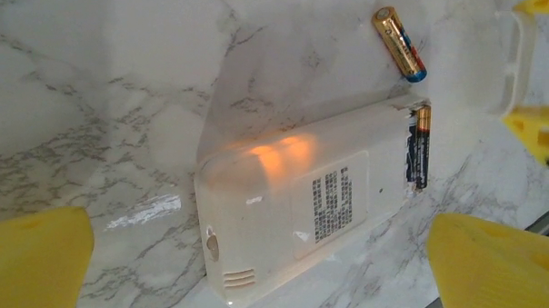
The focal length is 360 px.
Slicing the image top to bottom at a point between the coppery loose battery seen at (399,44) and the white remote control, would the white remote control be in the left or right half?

Left.

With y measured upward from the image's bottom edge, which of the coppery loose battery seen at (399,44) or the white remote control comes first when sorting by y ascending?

The white remote control.

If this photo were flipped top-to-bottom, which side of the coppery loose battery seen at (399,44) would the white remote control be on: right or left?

Left.

